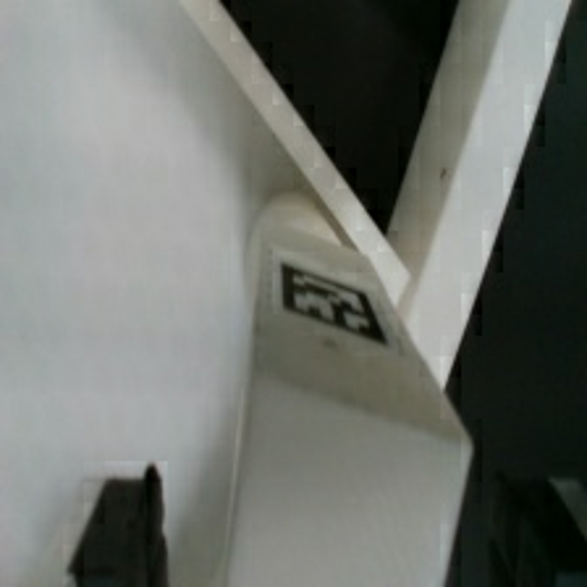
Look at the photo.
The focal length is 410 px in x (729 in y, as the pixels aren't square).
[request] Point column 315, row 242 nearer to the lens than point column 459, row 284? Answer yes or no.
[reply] Yes.
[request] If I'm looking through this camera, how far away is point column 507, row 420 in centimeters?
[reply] It's about 18.8 cm away.
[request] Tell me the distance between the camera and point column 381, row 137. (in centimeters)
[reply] About 15.4 cm from the camera.
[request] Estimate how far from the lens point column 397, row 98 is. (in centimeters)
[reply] It's roughly 15.3 cm from the lens.
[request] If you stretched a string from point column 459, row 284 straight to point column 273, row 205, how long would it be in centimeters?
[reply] Close to 6.5 cm.
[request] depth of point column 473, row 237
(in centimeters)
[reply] Point column 473, row 237 sits about 13.6 cm away.
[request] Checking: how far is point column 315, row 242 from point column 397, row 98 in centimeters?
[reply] Estimated: 6.0 cm.
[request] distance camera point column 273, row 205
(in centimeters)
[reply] I'd estimate 14.6 cm.
